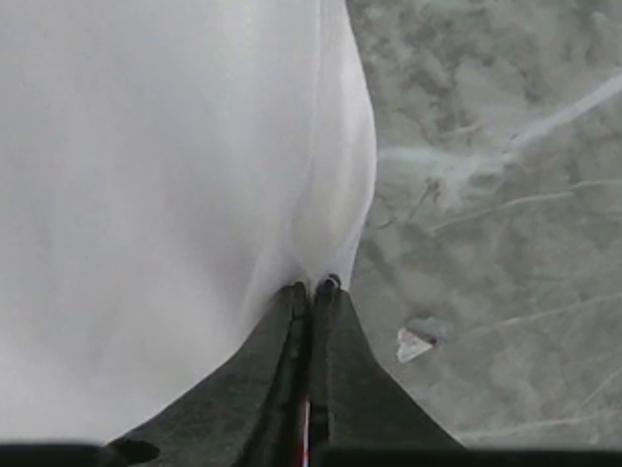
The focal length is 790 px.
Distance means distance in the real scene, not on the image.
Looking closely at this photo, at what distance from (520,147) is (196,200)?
0.07m

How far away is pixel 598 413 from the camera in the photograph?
0.645 feet

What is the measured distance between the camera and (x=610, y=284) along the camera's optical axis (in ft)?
0.62

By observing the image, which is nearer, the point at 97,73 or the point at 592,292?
the point at 97,73

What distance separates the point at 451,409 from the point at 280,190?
0.225ft

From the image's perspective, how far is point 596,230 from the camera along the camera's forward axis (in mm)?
184

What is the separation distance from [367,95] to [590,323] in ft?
0.26

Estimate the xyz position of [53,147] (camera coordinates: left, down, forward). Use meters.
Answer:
(0.050, -0.017, 0.155)

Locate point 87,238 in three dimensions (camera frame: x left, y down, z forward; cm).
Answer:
(4.5, 0.1, 16.1)

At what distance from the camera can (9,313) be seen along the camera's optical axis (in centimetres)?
16.2

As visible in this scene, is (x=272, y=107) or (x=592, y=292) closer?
(x=272, y=107)

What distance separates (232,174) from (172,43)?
28 mm

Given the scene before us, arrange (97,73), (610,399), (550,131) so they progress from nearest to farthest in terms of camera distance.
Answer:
(97,73) < (550,131) < (610,399)

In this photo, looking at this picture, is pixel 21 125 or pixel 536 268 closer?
pixel 21 125

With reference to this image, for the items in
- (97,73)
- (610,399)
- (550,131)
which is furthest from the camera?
(610,399)

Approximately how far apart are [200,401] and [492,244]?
0.10 metres

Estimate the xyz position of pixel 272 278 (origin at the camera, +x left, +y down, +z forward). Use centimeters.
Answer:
(0.8, 0.9, 16.8)

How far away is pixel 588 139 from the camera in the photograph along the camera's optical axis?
17.8 centimetres

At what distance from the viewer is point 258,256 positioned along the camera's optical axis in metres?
0.17

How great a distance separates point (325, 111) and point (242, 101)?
0.67 inches

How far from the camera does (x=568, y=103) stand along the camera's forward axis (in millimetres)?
174

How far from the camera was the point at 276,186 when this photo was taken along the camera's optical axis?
163mm

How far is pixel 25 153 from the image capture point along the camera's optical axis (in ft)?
0.51
